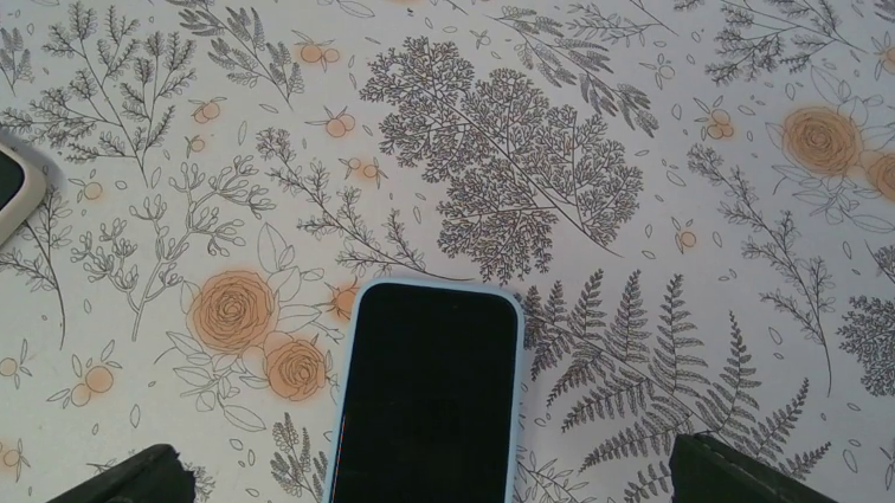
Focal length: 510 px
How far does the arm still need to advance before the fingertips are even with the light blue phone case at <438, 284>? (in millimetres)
Approximately 136 millimetres
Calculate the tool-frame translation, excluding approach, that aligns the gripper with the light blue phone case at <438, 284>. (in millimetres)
Right: 1 millimetre; down: 25 millimetres
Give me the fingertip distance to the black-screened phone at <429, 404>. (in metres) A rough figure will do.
Approximately 0.12 metres
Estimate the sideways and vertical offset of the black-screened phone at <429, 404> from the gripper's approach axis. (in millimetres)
Left: 2 millimetres and down: 64 millimetres
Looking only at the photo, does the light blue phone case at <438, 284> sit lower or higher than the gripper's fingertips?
Higher
